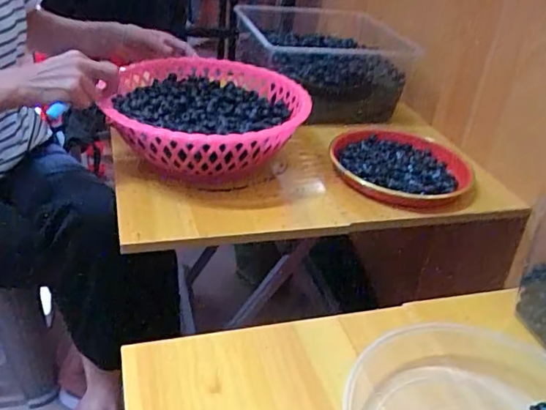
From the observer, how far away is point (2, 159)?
812 mm

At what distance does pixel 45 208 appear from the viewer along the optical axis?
72.7 centimetres

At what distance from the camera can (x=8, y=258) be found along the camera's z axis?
0.813m

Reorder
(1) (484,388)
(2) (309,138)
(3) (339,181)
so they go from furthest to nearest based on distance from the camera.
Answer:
1. (2) (309,138)
2. (3) (339,181)
3. (1) (484,388)

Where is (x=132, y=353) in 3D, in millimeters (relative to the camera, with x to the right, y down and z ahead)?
(-129, 136, 484)

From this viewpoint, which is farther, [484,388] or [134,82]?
[134,82]

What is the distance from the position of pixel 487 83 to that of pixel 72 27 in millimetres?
726

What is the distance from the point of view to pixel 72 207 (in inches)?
28.42

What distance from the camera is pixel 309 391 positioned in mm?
454

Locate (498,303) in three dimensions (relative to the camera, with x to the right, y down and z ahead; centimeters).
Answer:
(25.3, 11.1, 59.5)

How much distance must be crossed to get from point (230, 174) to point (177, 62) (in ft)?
0.873

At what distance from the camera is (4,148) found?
81.5cm

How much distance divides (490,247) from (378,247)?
0.201 m

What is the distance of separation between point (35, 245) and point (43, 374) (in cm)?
30.3

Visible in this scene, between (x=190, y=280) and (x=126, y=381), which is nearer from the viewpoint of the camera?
(x=126, y=381)

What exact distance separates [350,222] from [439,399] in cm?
30.7

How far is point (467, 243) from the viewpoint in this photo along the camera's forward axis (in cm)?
96.7

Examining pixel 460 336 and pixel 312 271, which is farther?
pixel 312 271

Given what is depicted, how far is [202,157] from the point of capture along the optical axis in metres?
0.678

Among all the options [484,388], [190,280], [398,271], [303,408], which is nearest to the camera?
[303,408]

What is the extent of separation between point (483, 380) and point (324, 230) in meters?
0.282

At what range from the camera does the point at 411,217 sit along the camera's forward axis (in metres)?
0.741

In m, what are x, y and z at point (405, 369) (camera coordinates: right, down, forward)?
(0.126, 0.156, 0.501)
